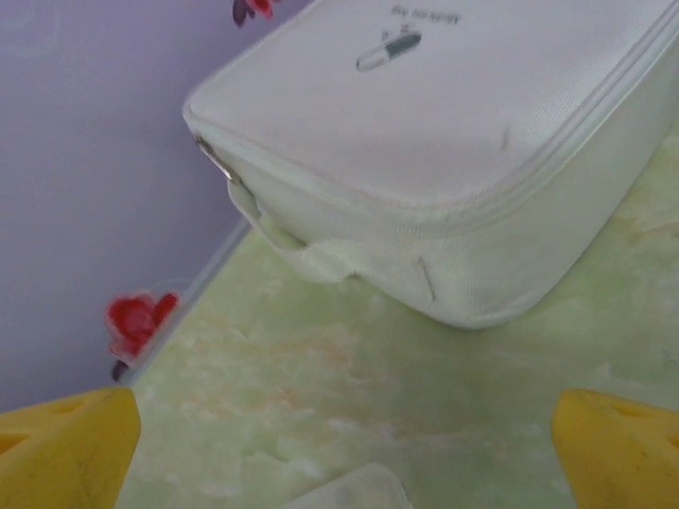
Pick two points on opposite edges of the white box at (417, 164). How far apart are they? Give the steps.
Real size ≈ 25.8 cm
Endpoints: (214, 164), (645, 164)
Apparent size = 645 - 214 = 431 px
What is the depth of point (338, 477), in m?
0.190
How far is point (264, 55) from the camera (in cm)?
29.3
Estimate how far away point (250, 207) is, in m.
0.290
